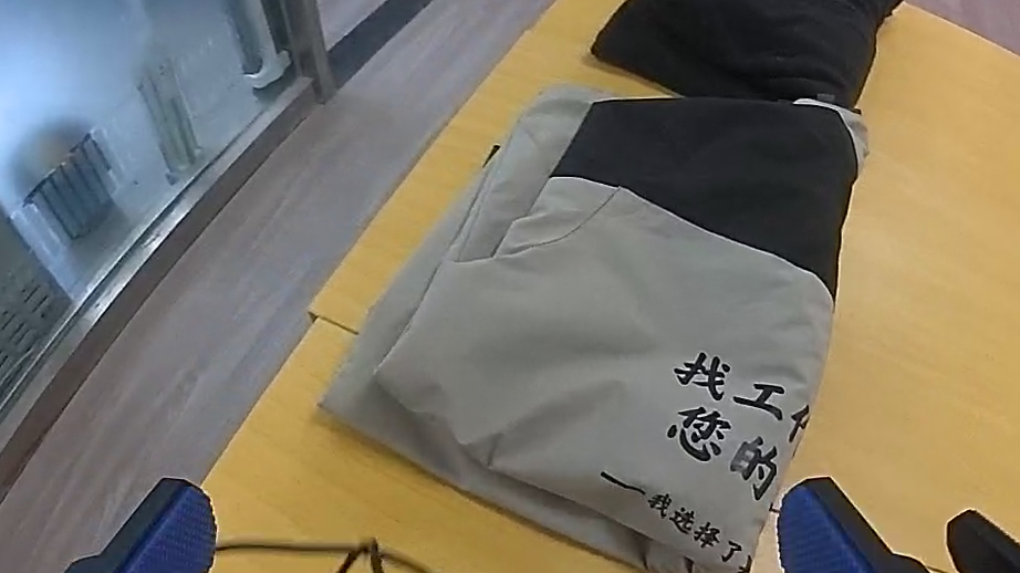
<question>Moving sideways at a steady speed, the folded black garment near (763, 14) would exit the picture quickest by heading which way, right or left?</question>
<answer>right</answer>
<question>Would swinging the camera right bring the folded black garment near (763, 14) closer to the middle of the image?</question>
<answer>yes</answer>
